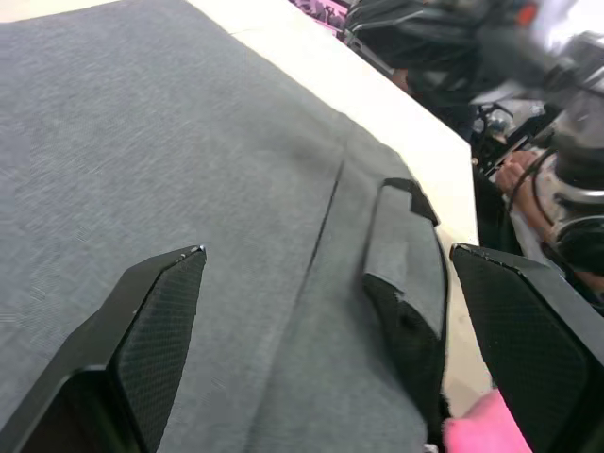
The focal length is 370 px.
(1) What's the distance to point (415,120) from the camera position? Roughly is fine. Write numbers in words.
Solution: twenty-five inches
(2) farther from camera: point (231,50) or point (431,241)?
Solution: point (231,50)
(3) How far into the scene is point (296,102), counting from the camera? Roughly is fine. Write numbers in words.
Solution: thirteen inches
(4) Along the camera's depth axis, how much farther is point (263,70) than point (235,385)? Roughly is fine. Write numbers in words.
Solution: eight inches
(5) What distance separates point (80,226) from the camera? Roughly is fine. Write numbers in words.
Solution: six inches
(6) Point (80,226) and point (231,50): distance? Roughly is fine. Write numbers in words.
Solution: nine inches
